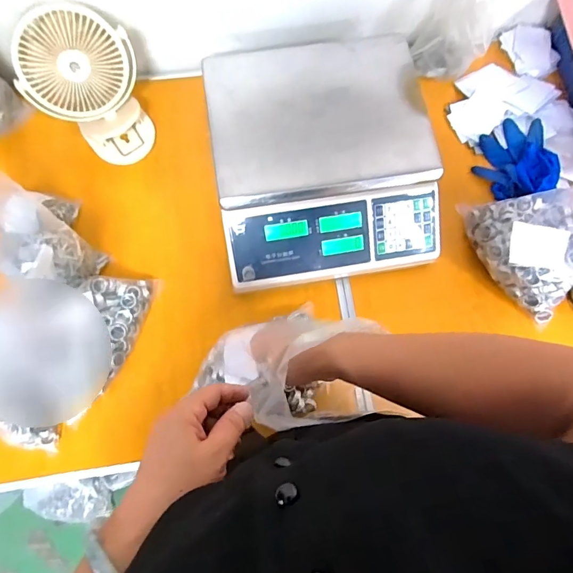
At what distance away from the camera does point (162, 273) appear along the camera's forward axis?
1.958ft

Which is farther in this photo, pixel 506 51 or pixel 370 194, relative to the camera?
pixel 506 51

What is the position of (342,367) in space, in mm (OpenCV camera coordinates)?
(51, 74, 382)

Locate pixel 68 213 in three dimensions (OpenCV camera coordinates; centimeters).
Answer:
(-31.4, -10.6, 60.2)

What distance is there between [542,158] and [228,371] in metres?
0.538

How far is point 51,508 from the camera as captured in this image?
1.046 metres

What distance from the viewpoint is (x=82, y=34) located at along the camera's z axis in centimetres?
52.1

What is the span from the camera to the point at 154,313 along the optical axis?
0.583m

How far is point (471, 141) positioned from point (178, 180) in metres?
0.457

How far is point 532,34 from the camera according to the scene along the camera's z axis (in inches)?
26.41

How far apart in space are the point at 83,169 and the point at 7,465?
1.373 feet

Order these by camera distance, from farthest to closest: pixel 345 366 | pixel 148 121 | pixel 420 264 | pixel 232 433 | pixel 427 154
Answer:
1. pixel 148 121
2. pixel 420 264
3. pixel 427 154
4. pixel 345 366
5. pixel 232 433

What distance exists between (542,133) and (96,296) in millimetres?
674

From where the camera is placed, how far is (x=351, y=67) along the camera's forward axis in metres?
0.536

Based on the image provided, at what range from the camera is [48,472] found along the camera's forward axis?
1.738 feet

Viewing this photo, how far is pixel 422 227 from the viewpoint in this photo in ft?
1.847

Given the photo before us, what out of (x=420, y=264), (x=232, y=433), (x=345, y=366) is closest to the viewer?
(x=232, y=433)

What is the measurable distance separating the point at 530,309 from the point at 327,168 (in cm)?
34.4

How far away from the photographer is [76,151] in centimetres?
64.2

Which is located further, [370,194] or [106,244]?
[106,244]

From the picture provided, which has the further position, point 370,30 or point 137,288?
point 370,30

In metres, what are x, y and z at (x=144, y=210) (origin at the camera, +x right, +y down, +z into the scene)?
(-0.210, -0.113, 0.617)

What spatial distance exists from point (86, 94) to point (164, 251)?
0.233 m
